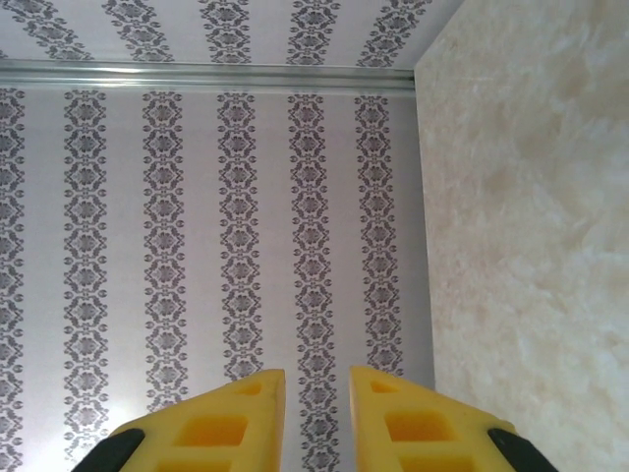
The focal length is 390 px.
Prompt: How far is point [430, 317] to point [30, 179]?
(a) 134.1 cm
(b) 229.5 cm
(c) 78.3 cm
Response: c

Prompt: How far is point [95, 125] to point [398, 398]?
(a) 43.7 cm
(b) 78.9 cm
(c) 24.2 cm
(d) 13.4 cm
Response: b

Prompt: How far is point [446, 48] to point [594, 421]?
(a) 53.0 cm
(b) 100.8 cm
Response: a

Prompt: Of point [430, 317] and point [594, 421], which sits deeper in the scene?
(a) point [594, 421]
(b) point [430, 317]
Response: b

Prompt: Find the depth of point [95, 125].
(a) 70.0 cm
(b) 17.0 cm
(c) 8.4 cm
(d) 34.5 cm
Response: a

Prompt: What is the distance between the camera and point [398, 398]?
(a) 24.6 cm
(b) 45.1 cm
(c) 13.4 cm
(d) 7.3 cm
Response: d

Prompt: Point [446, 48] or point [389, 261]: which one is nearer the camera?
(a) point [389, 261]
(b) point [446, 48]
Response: b

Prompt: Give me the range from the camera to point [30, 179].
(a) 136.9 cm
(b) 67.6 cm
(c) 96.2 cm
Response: b

